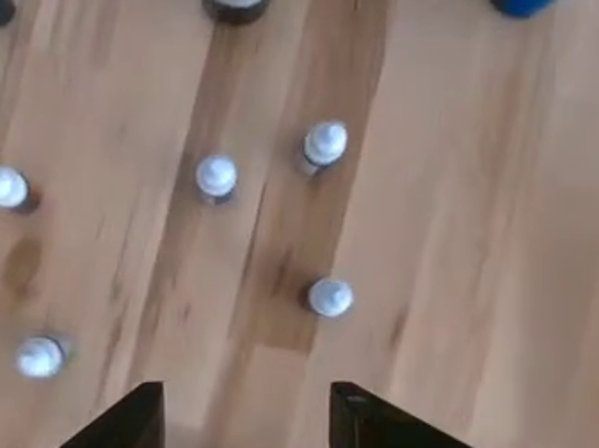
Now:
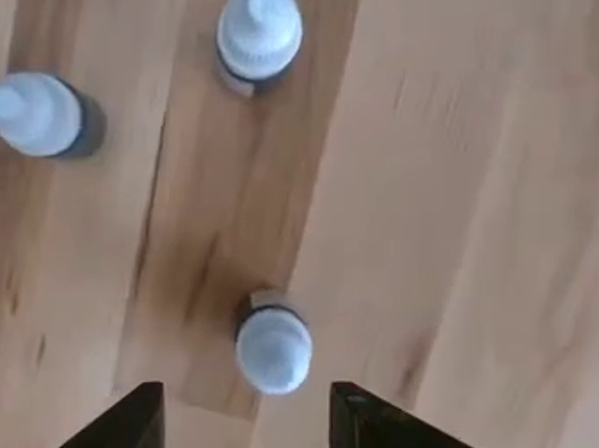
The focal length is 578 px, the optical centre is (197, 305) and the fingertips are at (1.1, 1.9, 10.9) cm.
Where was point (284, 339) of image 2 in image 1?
[328, 307]
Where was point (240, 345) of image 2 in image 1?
[303, 310]
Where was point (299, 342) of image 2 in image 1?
[337, 308]
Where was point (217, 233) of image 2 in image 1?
[291, 248]
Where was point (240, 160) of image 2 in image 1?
[304, 208]
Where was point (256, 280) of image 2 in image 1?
[312, 274]
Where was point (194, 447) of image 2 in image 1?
[273, 373]
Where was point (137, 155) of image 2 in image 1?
[249, 203]
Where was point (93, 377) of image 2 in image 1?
[215, 329]
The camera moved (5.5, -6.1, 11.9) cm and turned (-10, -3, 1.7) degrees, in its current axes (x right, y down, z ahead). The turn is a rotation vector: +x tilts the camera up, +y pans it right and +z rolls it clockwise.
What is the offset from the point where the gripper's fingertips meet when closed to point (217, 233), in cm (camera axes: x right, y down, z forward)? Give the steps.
Same point in image 1: (291, 248)
Lens distortion: small
Without the rotation = (291, 248) rotated by (10, 3, -1.7) degrees = (323, 139)
Disparity in x = 323 - 217 = 106 px
Pixels from centre = 323 - 197 = 126 px
Depth = (focal length * move right - pixels from centre * move ahead) / disparity = (578 * 5.5 - 126 * 11.9) / 106 = (3179 - 1499.4) / 106 = 1679.6 / 106 = 15.8 cm
Right of the camera = (x - centre x) * depth / focal length = (217 - 197) * 15.8 / 578 = 0.5 cm
Down from the camera = (y - centre y) * depth / focal length = (233 - 305) * 15.8 / 578 = -2.0 cm
From the fingertips = (right, down, depth) - fingertips = (0.5, -2.0, 15.8) - (1.1, 1.9, 10.9) = (-0.6, -3.9, 4.9) cm
Is that point where the fingertips would close? no
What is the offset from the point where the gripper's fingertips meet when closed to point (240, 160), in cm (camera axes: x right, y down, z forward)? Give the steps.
Same point in image 1: (304, 208)
Lens distortion: small
Without the rotation = (304, 208) rotated by (10, 3, -1.7) degrees = (337, 94)
Disparity in x = 337 - 240 = 97 px
Pixels from centre = 337 - 197 = 140 px
Depth = (focal length * move right - pixels from centre * move ahead) / disparity = (578 * 5.5 - 140 * 11.9) / 97 = (3179 - 1666) / 97 = 1513 / 97 = 15.6 cm
Right of the camera = (x - centre x) * depth / focal length = (240 - 197) * 15.6 / 578 = 1.2 cm
Down from the camera = (y - centre y) * depth / focal length = (160 - 305) * 15.6 / 578 = -3.9 cm
From the fingertips = (right, down, depth) - fingertips = (1.2, -3.9, 15.6) - (1.1, 1.9, 10.9) = (0.1, -5.8, 4.7) cm
Is that point where the fingertips would close? no
